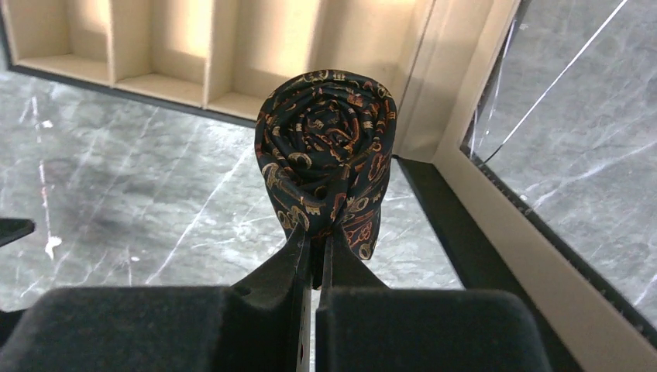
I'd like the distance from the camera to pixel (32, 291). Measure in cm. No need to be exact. ~36 cm
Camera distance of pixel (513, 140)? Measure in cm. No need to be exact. ~26 cm
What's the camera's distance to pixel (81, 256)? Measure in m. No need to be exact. ~0.34 m
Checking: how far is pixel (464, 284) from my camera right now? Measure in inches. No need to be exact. ~5 in
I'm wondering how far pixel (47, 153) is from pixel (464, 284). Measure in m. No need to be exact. ~0.34 m
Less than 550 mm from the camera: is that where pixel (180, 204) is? yes
